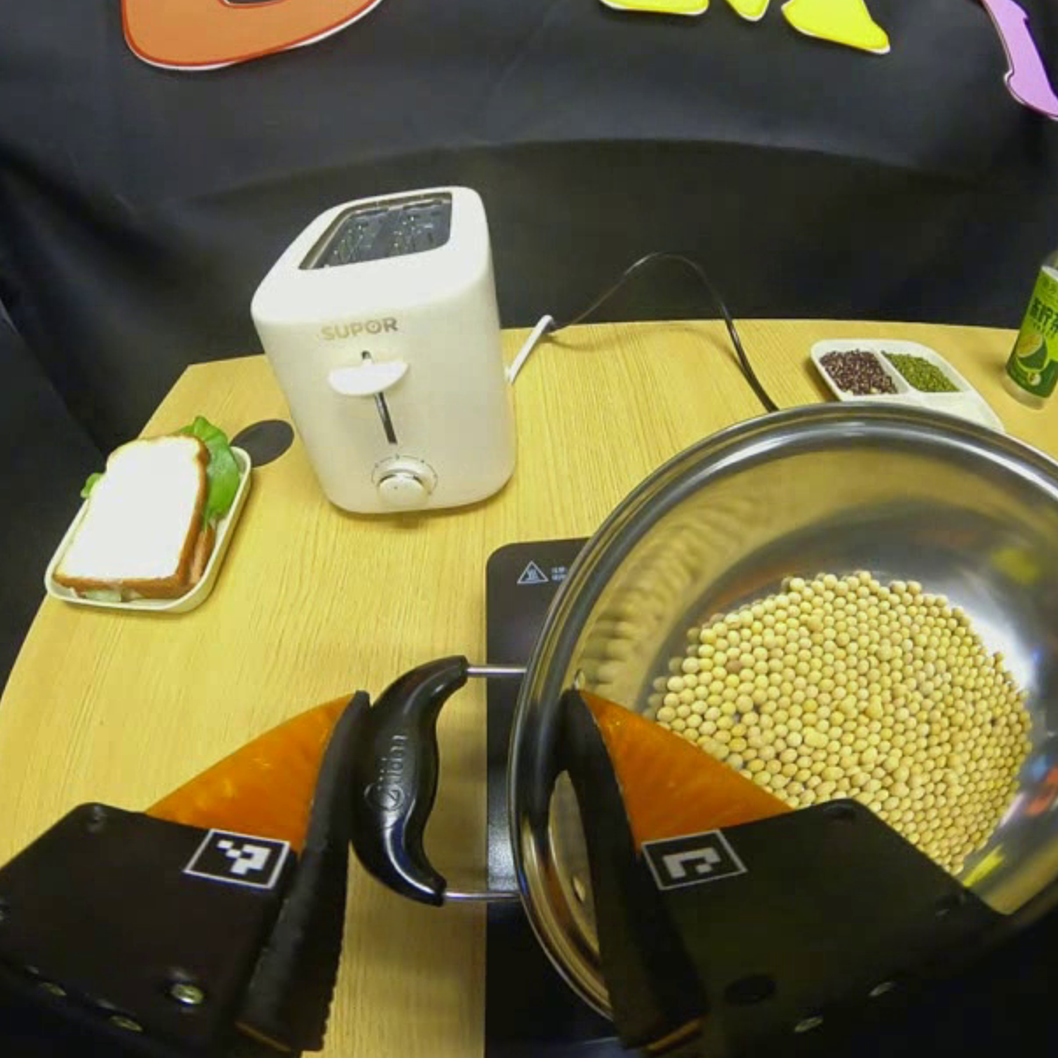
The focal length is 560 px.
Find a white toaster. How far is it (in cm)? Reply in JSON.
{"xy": [391, 347], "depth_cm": 24.2}
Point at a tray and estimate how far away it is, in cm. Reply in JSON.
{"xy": [190, 599], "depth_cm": 27.2}
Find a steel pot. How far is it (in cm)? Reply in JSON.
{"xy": [855, 531], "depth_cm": 19.6}
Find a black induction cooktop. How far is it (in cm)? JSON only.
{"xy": [531, 584], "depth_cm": 23.5}
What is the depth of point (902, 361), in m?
0.39
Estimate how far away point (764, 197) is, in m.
0.45
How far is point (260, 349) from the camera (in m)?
0.55
